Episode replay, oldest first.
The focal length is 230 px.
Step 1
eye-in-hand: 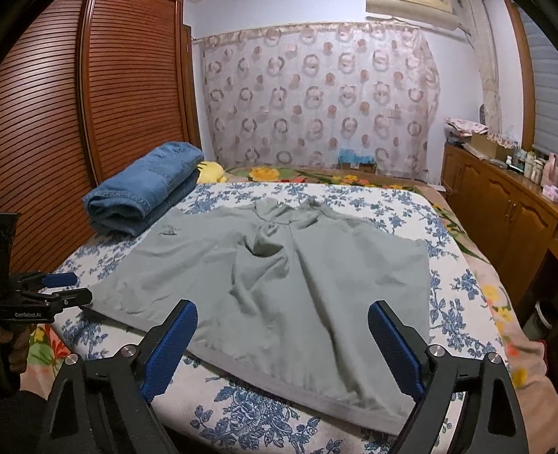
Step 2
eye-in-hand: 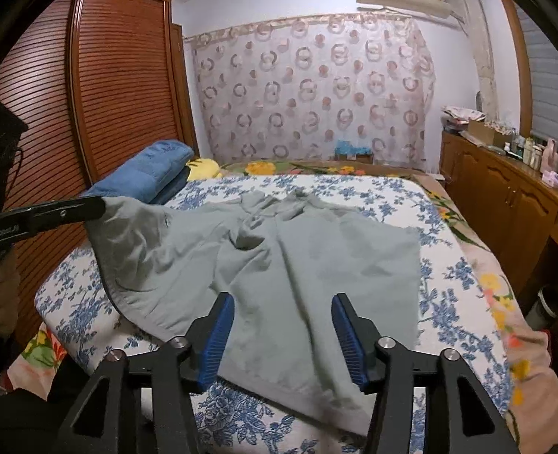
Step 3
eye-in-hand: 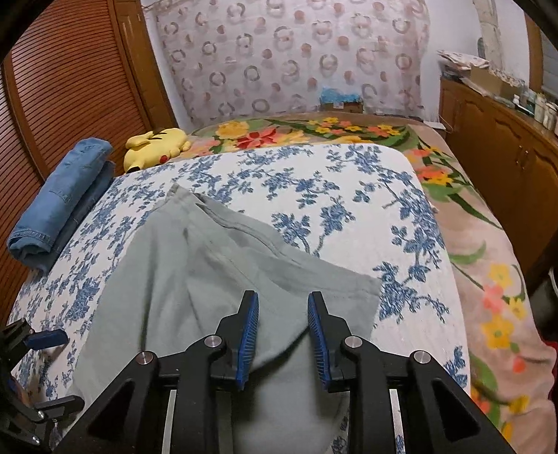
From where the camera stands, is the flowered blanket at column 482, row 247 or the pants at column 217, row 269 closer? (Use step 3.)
The pants
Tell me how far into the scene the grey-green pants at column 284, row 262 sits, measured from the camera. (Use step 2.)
0.268 meters
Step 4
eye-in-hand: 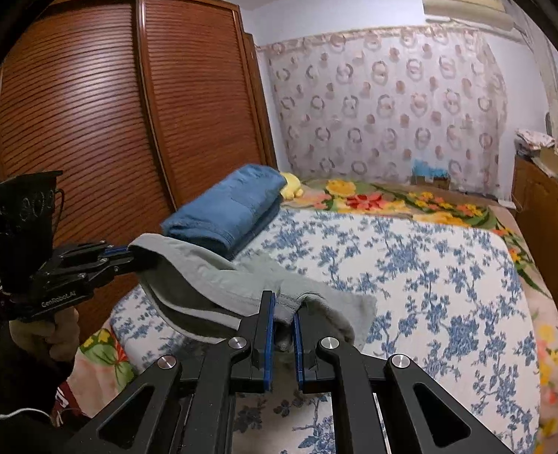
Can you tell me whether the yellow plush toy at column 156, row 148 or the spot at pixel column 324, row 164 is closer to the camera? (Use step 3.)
The spot at pixel column 324, row 164
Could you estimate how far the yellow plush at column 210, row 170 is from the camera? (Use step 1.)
1.286 meters
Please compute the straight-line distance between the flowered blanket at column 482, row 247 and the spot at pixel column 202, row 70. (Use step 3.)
2.266 meters
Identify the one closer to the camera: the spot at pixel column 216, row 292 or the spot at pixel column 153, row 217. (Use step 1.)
The spot at pixel column 216, row 292
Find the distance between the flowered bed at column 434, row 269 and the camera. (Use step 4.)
0.307 meters
